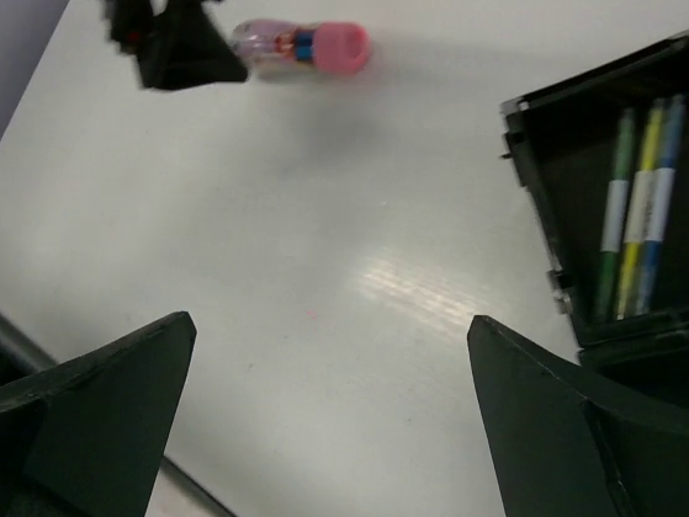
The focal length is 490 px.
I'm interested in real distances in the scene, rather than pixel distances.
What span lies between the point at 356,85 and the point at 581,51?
0.601 ft

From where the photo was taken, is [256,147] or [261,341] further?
[256,147]

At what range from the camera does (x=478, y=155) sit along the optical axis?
0.37 meters

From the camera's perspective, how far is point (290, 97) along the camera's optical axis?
1.532 ft

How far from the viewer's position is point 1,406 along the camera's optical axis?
0.07 meters

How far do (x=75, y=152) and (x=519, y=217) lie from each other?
0.54 metres

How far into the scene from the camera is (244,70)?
1.208 feet

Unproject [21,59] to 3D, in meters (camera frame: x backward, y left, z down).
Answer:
(-0.715, 0.480, -0.296)

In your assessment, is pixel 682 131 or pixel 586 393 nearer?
pixel 586 393

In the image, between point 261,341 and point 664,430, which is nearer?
point 664,430

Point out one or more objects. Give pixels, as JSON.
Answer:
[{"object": "organiser tray", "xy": [534, 156]}]

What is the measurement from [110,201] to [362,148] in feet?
1.02

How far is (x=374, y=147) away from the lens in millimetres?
412

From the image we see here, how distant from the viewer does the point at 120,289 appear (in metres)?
0.51

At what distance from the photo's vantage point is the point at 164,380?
127mm

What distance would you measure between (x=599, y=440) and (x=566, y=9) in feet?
1.28

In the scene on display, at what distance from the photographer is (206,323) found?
17.53 inches

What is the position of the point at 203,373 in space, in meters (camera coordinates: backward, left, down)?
(-0.433, 0.126, 0.103)
